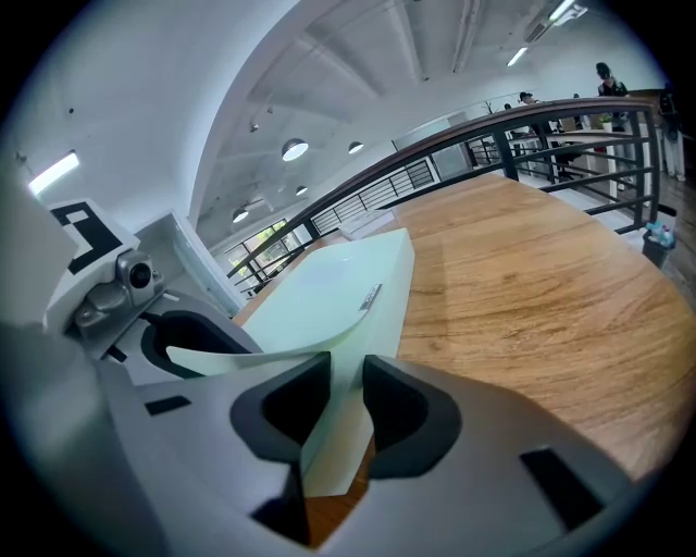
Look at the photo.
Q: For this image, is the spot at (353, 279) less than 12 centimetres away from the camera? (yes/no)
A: no
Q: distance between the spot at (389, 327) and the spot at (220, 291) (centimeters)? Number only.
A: 316.9
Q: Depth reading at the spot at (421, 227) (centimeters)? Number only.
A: 38.8
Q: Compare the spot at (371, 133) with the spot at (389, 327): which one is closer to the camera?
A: spot at (389, 327)
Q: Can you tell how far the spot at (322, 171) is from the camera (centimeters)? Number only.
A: 660.9
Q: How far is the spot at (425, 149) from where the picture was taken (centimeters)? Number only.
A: 63.3
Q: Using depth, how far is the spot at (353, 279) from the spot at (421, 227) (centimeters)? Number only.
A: 30.1
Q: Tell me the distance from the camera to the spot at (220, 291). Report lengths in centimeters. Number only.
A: 236.0
